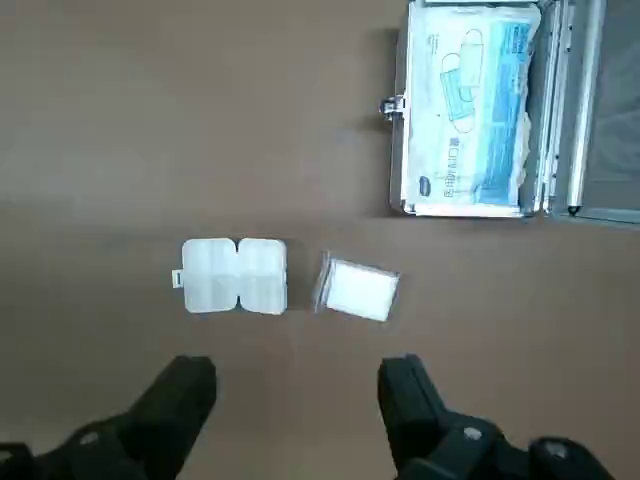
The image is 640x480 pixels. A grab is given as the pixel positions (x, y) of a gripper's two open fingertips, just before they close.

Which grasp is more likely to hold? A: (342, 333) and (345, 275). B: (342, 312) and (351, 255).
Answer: B

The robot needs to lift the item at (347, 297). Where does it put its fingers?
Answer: [[348, 315], [363, 258]]

